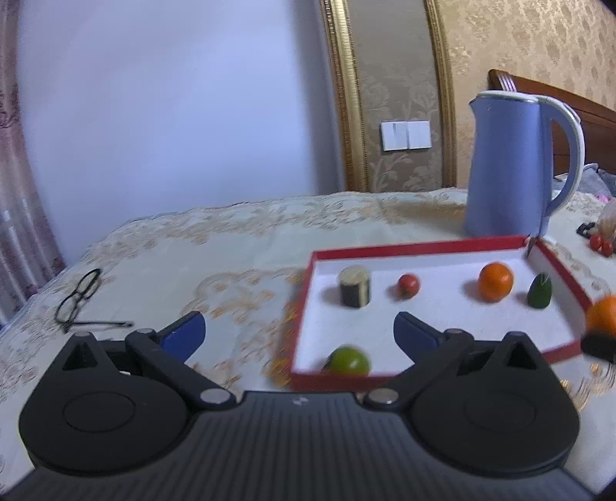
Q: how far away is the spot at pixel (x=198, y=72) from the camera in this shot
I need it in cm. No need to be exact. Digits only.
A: 77
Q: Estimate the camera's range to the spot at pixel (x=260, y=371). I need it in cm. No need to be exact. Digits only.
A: 24
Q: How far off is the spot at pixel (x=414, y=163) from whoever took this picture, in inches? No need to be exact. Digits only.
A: 34
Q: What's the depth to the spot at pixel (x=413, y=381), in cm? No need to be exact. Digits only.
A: 6
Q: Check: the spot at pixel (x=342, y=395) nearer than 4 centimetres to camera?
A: no
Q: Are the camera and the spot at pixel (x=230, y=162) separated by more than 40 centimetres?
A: yes
